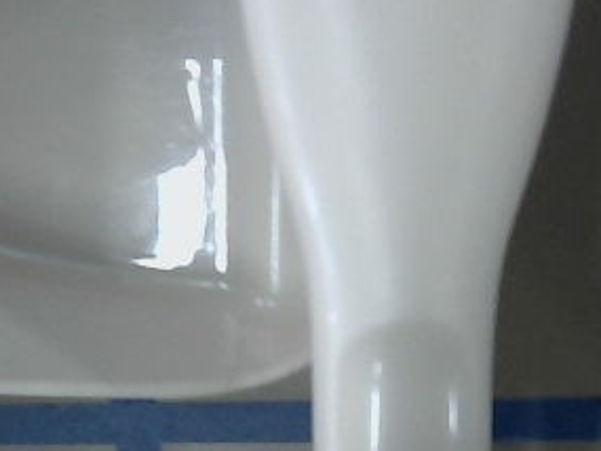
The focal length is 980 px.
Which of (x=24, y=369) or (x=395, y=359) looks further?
(x=24, y=369)

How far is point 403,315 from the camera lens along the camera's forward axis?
4.36 inches

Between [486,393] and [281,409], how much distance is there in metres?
0.095

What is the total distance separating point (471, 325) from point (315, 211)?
2.2cm

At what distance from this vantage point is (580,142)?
18.3 centimetres

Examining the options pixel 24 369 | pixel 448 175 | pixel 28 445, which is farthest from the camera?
pixel 28 445

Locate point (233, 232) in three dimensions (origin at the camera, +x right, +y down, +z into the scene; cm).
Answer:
(-1.3, 0.2, 19.0)

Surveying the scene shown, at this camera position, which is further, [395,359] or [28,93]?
[28,93]

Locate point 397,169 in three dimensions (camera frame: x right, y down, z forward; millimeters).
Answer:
(11, -6, 109)

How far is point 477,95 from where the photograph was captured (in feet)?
0.359

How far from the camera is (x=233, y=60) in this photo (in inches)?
7.19

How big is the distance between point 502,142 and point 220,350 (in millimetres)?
87

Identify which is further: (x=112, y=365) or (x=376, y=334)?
(x=112, y=365)

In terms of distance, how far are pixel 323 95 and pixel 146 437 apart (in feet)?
0.403

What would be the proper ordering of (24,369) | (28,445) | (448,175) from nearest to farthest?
1. (448,175)
2. (24,369)
3. (28,445)

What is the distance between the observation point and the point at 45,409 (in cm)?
21.1

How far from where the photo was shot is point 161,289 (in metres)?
0.194

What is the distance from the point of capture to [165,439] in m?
0.210

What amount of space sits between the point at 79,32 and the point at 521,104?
10.2 cm

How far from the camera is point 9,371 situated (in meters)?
0.176

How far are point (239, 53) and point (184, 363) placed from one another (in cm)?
5.7

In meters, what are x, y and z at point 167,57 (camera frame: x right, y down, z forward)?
(-0.024, -0.031, 0.185)

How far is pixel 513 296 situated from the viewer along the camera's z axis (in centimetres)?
19.2
